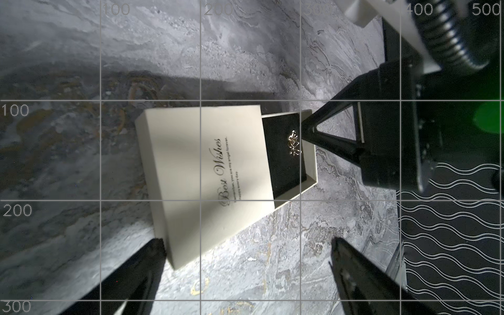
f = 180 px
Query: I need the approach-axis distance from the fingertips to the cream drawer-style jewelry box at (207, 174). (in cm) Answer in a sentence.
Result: Along the tool axis, the cream drawer-style jewelry box at (207, 174) sits beyond the tool tip by 2.4cm.
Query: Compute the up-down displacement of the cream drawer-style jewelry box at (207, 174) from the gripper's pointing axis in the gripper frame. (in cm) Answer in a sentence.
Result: According to the wrist camera, the cream drawer-style jewelry box at (207, 174) sits relative to the claw's center line at 2.9cm up.
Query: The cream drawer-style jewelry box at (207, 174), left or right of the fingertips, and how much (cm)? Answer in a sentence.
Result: The lateral shift required before the jaws line up with the cream drawer-style jewelry box at (207, 174) is 2.4cm to the left.
